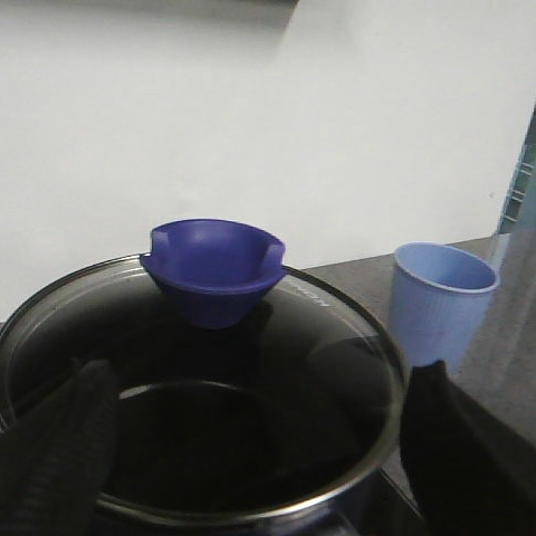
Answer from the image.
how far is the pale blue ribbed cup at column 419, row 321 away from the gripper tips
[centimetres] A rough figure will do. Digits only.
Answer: 34
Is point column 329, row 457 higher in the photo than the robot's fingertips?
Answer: no
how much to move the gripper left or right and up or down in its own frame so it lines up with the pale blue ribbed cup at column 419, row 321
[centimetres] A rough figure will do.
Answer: right: 12, then down: 13
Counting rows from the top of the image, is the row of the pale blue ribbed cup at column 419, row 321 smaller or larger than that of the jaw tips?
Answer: smaller
